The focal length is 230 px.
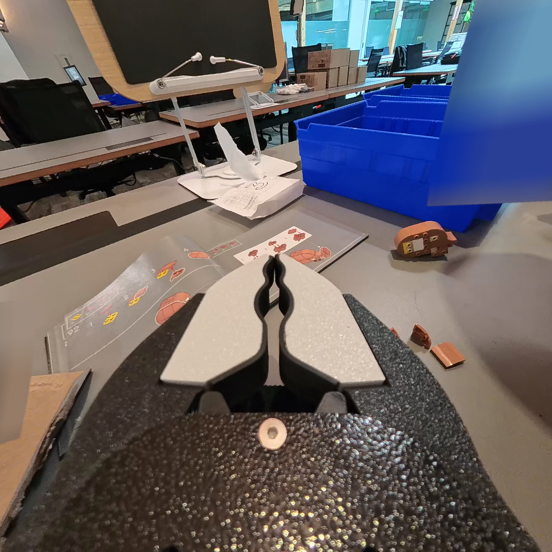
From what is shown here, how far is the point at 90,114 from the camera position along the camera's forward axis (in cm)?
191.4

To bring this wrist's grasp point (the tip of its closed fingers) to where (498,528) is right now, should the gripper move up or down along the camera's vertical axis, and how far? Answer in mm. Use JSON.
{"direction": "down", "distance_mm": 55}

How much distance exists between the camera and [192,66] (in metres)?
0.40

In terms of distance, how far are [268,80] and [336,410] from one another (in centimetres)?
59.9

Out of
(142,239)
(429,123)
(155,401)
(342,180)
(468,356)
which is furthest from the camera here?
(429,123)

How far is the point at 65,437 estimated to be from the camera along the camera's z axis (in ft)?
0.51

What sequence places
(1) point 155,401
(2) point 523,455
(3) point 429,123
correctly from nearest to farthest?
1. (1) point 155,401
2. (2) point 523,455
3. (3) point 429,123

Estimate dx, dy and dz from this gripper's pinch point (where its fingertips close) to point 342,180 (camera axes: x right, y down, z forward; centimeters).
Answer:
(10.6, -14.1, 22.5)

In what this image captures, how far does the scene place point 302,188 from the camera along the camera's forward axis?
388 millimetres

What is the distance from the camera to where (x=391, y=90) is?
690mm

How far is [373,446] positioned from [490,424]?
16.2 centimetres

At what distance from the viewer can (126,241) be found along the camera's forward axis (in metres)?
0.34

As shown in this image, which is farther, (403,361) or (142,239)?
(142,239)

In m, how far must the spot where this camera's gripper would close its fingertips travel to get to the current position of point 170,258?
0.14

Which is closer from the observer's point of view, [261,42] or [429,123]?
[429,123]

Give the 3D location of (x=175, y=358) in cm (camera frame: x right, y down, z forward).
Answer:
(-3.0, 2.4, 6.8)

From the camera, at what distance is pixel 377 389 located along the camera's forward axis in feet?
0.20

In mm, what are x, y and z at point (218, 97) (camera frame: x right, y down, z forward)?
(-530, -1629, 2118)

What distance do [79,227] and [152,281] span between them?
27.1cm

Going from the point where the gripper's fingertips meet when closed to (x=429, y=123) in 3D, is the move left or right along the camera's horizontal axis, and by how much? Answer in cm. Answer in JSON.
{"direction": "right", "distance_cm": 26.8}

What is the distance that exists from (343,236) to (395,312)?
0.12 meters

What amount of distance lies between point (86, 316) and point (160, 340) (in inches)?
8.43

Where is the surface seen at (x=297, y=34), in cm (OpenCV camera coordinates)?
(45.7, -514.1, 493.9)

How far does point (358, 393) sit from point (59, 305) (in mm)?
318

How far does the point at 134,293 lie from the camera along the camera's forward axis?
0.731ft

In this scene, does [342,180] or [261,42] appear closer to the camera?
[342,180]

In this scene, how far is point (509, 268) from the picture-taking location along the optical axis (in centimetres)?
24.1
